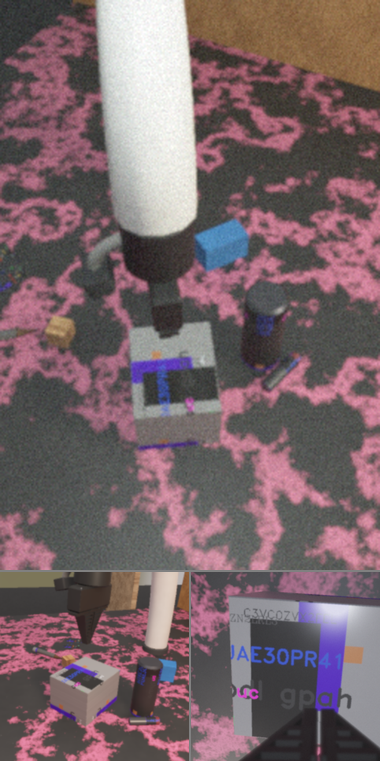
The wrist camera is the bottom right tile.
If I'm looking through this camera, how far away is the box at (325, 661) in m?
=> 0.172 m.
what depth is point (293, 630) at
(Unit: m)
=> 0.169 m.
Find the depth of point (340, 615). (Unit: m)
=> 0.161 m.
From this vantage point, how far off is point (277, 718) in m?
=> 0.192 m.
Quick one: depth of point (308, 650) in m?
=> 0.172 m.
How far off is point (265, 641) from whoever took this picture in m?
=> 0.175 m.
